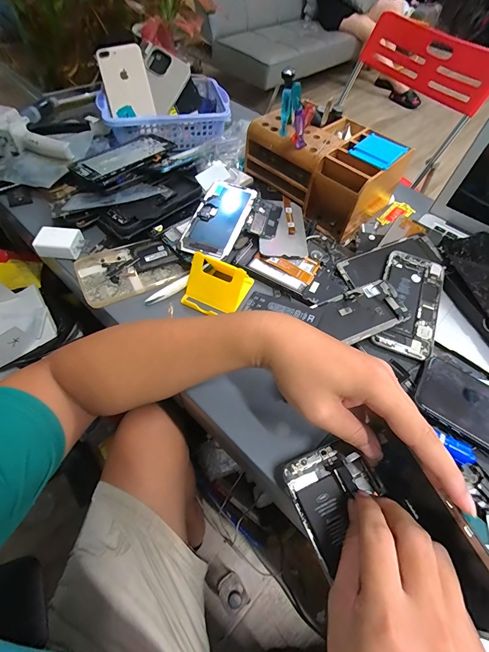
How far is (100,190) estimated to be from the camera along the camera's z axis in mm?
471

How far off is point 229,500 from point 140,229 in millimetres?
612

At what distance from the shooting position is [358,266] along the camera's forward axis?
0.436 meters

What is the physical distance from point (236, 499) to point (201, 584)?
0.266 metres

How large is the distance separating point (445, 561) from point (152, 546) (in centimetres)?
38.9

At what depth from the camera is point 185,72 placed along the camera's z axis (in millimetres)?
571

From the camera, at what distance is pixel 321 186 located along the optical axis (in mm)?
460

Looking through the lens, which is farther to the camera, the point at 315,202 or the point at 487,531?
the point at 315,202

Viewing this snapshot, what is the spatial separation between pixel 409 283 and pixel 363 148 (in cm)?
20.8

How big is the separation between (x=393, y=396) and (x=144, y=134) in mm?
581

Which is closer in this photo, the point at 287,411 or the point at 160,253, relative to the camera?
the point at 287,411

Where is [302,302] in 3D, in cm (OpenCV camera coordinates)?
(7.6, -3.1, 41.5)

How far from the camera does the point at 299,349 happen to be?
24.6cm

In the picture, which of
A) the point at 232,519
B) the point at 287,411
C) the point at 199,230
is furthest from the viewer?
the point at 232,519

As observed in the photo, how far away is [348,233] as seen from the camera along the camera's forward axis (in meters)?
0.486

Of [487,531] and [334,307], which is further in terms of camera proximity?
[334,307]

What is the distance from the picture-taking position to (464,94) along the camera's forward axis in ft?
2.965

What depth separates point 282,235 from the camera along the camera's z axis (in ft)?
1.524

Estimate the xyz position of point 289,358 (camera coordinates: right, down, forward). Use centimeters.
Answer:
(3.5, 2.6, 24.8)

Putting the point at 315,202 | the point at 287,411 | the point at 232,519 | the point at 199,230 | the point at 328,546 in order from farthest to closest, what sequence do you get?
the point at 232,519
the point at 315,202
the point at 199,230
the point at 287,411
the point at 328,546

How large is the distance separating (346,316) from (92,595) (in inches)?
18.70

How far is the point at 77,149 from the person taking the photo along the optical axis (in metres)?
0.528

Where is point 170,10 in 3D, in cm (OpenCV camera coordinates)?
(-13.9, -59.0, 59.1)
